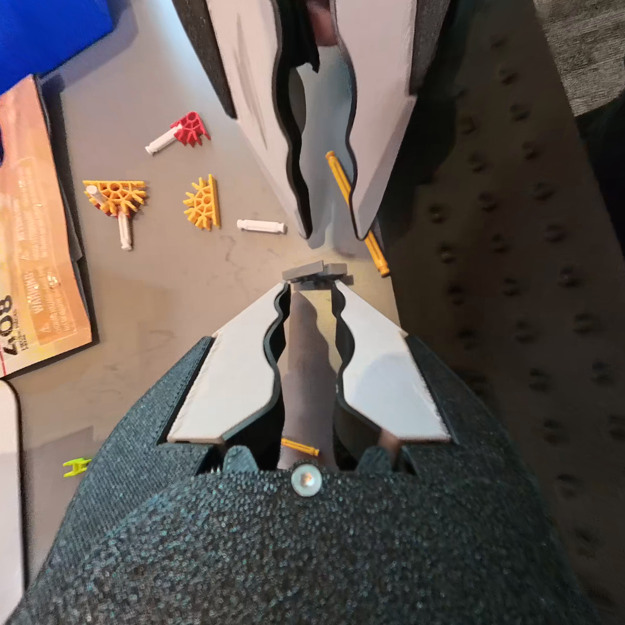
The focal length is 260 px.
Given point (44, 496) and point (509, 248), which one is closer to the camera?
point (509, 248)

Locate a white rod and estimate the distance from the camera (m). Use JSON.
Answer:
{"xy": [165, 138], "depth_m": 0.196}

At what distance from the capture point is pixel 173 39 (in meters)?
0.21

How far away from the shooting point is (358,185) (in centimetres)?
11.8

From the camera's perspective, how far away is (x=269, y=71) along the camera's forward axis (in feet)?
0.33

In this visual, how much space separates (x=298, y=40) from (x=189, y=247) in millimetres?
132

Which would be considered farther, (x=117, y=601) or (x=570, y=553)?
(x=570, y=553)

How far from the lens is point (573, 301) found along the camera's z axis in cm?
11.6

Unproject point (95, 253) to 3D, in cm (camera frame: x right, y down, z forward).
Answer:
(-17.0, -4.7, 20.6)

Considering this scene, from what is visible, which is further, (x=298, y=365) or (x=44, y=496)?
(x=44, y=496)

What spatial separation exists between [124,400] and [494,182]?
0.862ft

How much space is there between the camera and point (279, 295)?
0.395ft

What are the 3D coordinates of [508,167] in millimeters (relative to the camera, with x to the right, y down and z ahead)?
(96, -71, 128)

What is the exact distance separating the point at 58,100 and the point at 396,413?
369 millimetres

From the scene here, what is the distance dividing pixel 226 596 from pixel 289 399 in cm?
12.2

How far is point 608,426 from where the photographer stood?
0.11 meters

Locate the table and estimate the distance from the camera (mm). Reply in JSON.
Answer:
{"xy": [169, 304], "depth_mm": 187}

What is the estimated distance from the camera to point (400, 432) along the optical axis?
6.4 cm

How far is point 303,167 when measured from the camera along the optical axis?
175mm
